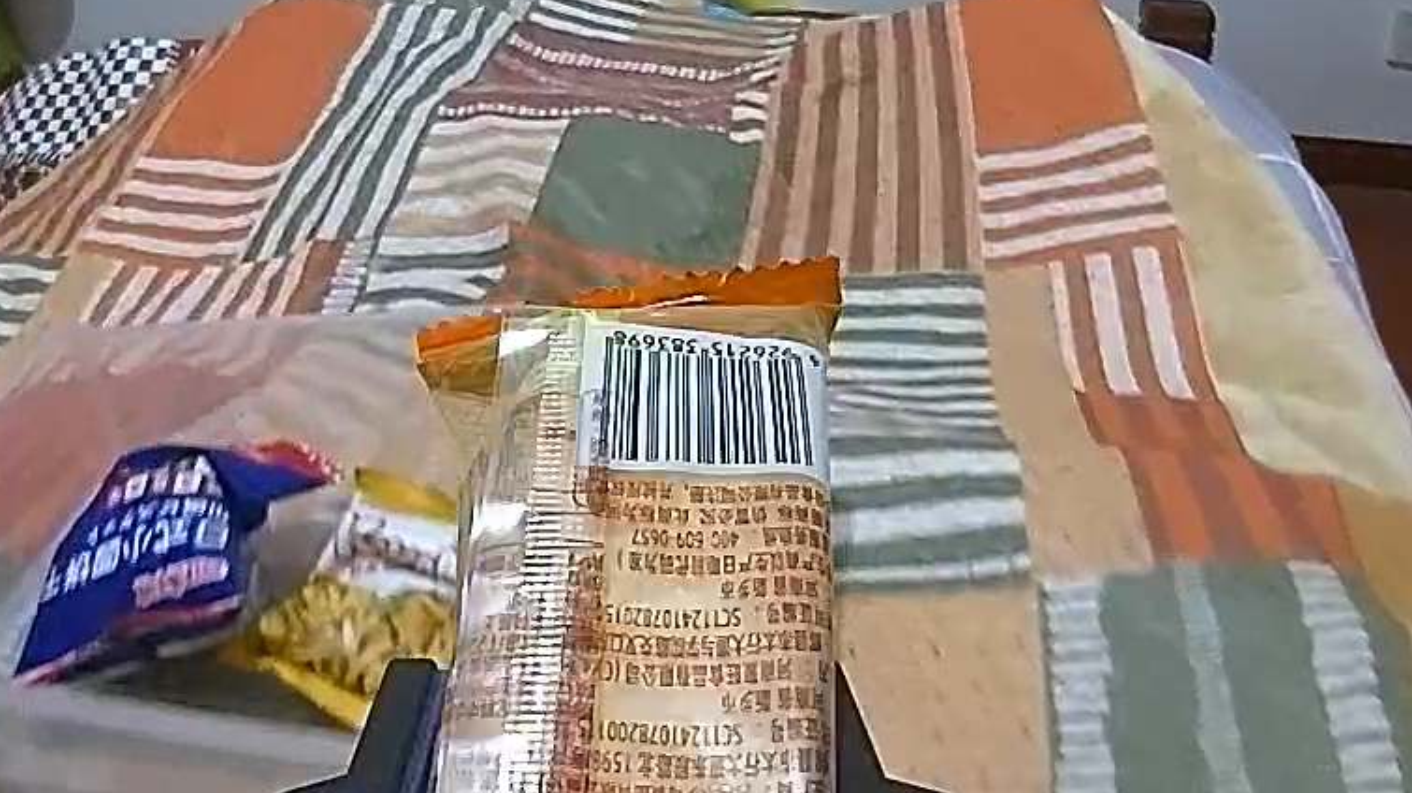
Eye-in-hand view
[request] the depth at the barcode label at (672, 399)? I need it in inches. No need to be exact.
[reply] Depth: 4 in.
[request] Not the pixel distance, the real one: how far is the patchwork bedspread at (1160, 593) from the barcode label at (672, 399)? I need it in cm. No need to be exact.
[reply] 22 cm
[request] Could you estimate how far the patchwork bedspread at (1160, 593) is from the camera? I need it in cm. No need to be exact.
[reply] The depth is 28 cm.
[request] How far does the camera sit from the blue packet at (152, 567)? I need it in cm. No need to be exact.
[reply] That's 30 cm.
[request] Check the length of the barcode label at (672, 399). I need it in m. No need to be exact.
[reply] Approximately 0.02 m.
